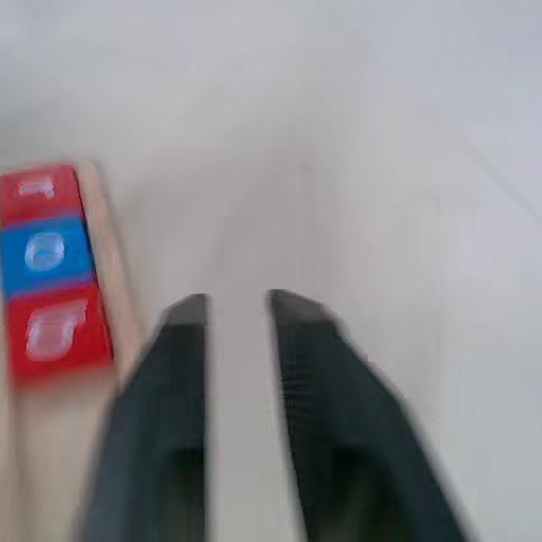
<question>What's the grasp width for the blue block near 44,253?</question>
<answer>Roughly 3.0 centimetres.</answer>
<question>How far off is the blue block near 44,253 from whoever took this picture?</question>
<answer>15.3 centimetres, roughly.</answer>
